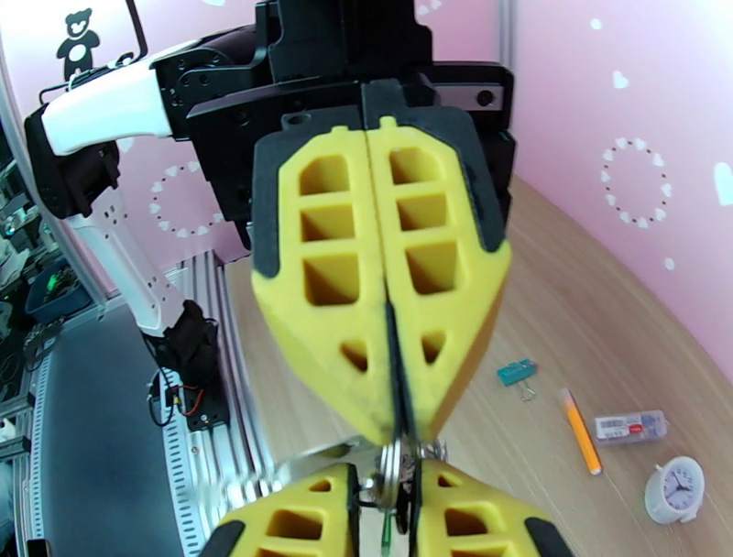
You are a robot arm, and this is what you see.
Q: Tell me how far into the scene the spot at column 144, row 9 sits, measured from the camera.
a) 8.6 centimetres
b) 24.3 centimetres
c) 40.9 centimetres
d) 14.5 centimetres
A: c) 40.9 centimetres
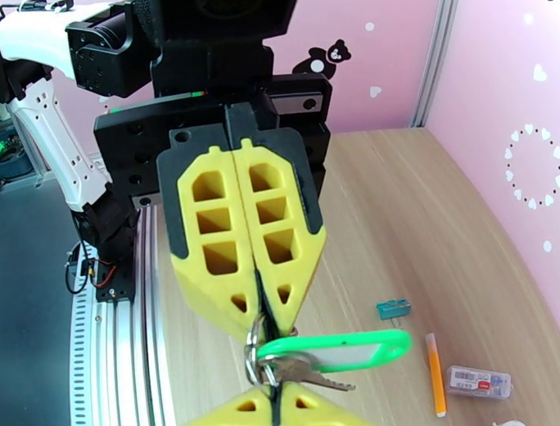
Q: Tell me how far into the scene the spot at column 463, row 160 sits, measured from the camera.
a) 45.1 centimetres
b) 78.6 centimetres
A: b) 78.6 centimetres
